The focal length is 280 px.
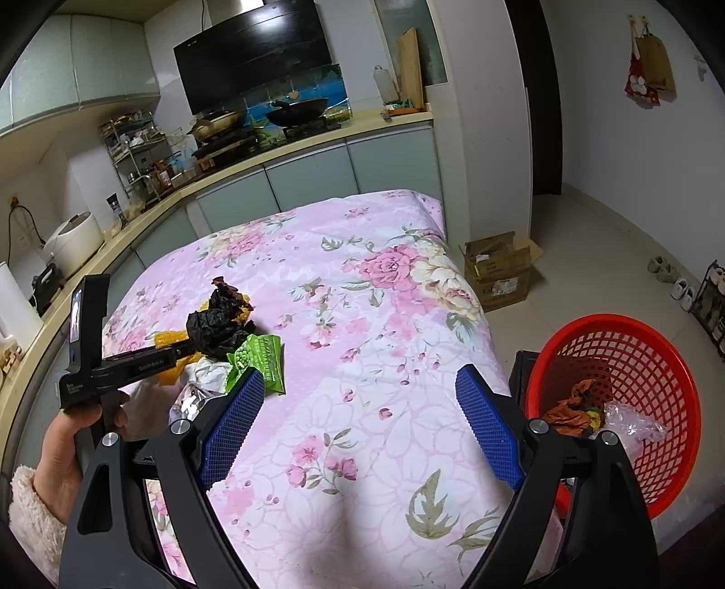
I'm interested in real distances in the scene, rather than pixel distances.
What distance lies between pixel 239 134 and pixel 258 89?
1.519 ft

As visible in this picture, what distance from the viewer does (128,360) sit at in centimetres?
16.5

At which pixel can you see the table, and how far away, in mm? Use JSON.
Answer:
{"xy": [363, 281], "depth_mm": 296}

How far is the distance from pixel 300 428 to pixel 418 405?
0.088m

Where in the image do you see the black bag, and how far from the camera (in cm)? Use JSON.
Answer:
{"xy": [218, 322], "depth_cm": 23.6}

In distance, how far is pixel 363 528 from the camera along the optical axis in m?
0.123

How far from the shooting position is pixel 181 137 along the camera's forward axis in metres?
1.261

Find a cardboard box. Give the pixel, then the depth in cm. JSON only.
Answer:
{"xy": [499, 267], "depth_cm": 98.4}

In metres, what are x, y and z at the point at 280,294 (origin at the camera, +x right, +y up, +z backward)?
(-0.095, 0.004, -0.324)

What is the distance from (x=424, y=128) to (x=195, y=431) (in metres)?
1.254

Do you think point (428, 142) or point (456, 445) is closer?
point (456, 445)

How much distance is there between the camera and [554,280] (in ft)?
3.712

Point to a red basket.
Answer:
(635, 408)

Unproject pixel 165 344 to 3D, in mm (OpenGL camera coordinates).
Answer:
(-213, -50, -247)

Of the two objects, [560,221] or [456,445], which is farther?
[560,221]

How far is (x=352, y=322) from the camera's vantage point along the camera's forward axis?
25.9 centimetres

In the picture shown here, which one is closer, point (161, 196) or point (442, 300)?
point (442, 300)

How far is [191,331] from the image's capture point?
23.1 centimetres

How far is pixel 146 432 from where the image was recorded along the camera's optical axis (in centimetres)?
20.3

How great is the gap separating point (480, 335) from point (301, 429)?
0.163 meters

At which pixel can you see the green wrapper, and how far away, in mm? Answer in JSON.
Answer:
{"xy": [261, 358], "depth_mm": 220}

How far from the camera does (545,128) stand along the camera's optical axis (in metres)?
1.491
